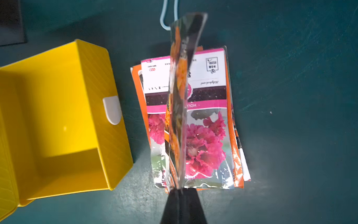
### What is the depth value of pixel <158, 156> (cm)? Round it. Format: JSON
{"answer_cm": 25}

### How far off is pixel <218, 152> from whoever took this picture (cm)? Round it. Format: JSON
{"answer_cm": 23}

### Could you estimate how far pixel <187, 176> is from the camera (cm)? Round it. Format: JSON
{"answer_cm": 24}

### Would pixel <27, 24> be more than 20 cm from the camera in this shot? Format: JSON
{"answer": true}

